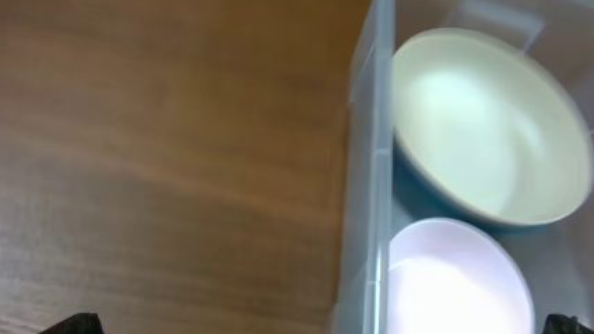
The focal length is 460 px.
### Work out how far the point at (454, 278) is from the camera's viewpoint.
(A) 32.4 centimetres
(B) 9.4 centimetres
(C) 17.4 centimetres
(A) 32.4 centimetres

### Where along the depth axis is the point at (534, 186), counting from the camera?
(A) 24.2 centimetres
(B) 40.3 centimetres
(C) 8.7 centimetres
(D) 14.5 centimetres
(B) 40.3 centimetres

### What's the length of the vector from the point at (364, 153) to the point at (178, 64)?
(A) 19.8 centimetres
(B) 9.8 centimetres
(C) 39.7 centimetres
(A) 19.8 centimetres

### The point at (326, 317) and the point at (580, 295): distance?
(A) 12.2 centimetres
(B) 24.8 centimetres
(B) 24.8 centimetres

